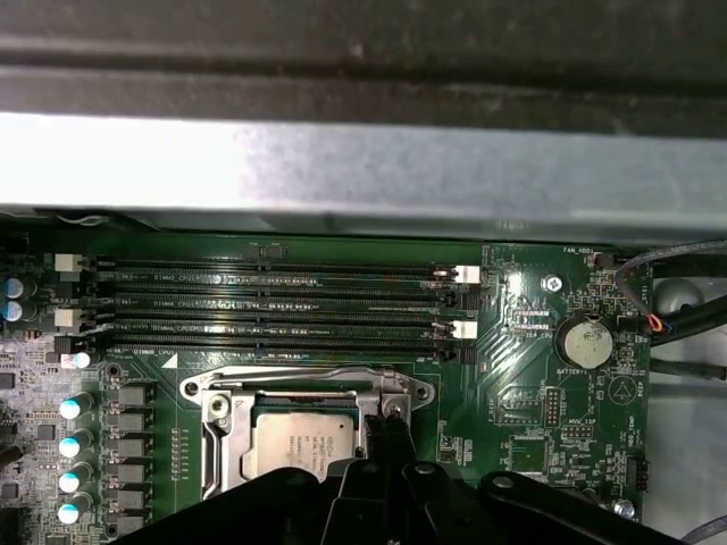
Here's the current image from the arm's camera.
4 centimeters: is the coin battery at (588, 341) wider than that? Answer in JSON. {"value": false}
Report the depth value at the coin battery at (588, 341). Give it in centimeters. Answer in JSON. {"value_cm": 18.1}
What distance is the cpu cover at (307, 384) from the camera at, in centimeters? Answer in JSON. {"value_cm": 18.1}
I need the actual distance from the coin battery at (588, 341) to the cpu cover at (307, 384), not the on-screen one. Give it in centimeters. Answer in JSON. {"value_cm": 11.5}
